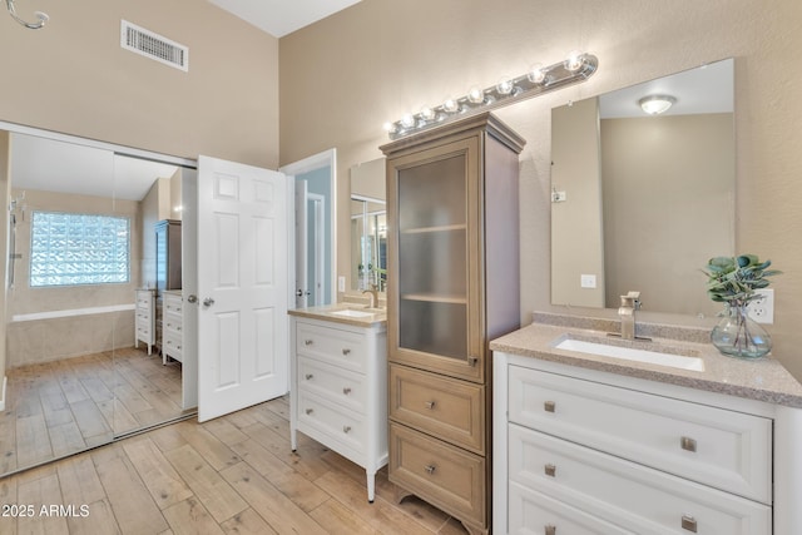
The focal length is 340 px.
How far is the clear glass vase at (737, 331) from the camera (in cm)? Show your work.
Edges: (710, 338), (770, 338)
Real span ≈ 20.5 cm
Apparent span = 770 − 710 = 60 px
Distance = focal length × real span ÷ apparent span = 340 × 20.5 ÷ 60 = 116.2 cm
